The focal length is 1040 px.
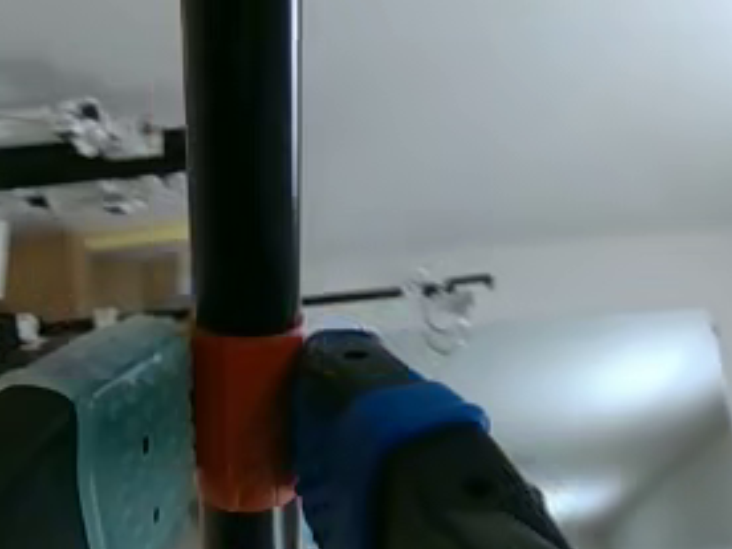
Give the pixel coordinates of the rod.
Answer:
(234, 99)

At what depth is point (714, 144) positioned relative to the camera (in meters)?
2.327

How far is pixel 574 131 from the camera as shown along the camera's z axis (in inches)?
88.24

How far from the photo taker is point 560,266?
2.759 m

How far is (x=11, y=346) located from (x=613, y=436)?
1478mm

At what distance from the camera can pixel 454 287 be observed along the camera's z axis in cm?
262.9

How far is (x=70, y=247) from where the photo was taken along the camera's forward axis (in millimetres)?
2335

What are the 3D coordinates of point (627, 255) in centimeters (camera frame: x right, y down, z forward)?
(68.5, -4.6, 275.3)

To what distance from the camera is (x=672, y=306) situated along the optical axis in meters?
2.687

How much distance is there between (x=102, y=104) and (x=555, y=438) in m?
1.377

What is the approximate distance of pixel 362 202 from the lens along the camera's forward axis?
246.7 centimetres

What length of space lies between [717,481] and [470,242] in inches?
33.46

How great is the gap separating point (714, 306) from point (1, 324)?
1.755 m

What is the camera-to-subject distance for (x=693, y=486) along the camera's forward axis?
2.535 m

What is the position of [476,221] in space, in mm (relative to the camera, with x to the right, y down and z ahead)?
(272, -129, 2606)
